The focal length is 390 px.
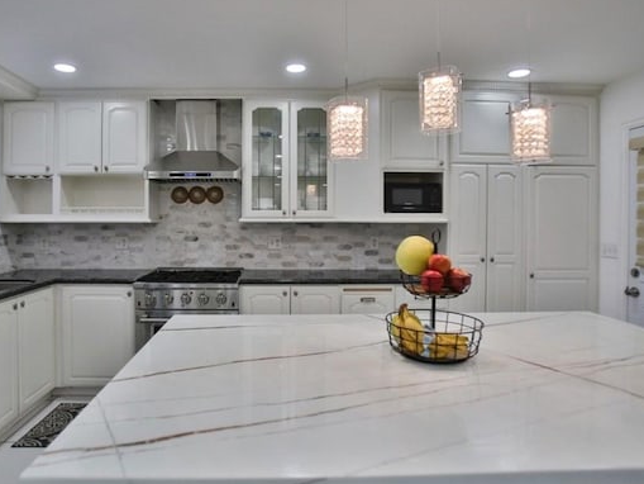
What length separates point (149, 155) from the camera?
3.18 metres

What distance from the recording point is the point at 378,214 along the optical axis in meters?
3.18

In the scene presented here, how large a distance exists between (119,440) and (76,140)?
3084 millimetres

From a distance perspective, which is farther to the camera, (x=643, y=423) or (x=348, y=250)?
(x=348, y=250)

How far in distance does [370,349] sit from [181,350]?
652 millimetres

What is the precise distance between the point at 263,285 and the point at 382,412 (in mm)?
2123

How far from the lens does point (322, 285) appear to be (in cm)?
298

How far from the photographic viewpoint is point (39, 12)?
6.44 feet

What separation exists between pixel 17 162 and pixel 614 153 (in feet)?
15.5

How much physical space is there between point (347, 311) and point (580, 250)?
76.7 inches

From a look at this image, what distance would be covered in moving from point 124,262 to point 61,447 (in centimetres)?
297

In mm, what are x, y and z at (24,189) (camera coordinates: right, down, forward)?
(-2621, -461, 3284)

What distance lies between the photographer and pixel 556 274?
10.7 ft

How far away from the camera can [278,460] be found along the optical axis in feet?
2.36

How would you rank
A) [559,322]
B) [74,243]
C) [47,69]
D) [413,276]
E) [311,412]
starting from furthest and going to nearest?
[74,243] > [47,69] > [559,322] > [413,276] > [311,412]

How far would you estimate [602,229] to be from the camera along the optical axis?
10.7 feet

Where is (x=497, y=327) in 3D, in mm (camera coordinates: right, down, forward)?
(738, 361, 1709)

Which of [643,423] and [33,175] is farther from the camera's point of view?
[33,175]

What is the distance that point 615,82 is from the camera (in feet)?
10.3

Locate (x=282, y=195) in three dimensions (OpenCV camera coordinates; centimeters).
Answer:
(-33, -38, 318)

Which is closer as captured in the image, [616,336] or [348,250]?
[616,336]

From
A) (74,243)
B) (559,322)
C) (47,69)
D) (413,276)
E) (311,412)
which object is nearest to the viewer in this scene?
(311,412)

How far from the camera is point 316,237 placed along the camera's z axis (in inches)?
139
